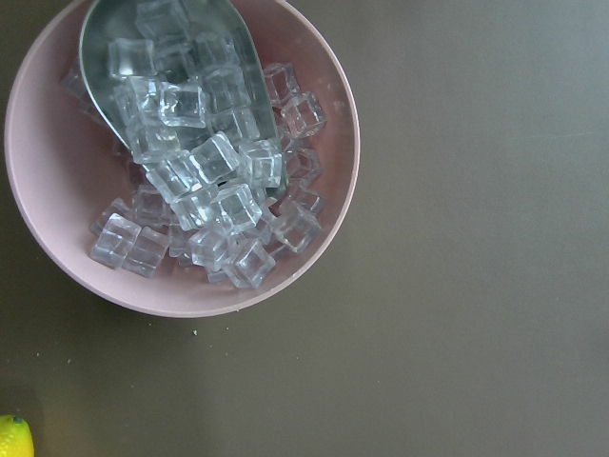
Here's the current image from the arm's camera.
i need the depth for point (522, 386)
Roughly 15 in.

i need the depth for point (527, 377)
Roughly 15 in.

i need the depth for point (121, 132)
Roughly 10 in.

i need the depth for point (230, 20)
Roughly 10 in.

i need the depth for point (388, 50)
Roughly 14 in.

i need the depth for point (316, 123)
Roughly 12 in.

